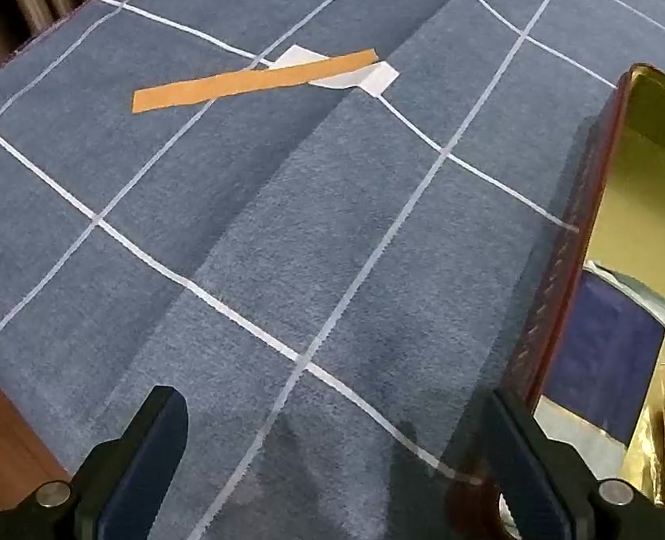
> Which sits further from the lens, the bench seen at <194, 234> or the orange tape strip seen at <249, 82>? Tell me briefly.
I'd go with the orange tape strip.
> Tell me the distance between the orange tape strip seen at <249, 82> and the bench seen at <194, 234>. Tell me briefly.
That's roughly 9.7 cm.
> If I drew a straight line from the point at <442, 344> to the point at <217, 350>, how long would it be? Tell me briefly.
approx 8.8 cm
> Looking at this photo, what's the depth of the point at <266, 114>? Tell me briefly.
24.2 cm.
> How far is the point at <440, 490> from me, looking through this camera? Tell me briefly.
Looks like 16.6 cm.
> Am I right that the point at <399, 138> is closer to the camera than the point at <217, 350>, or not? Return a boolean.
false
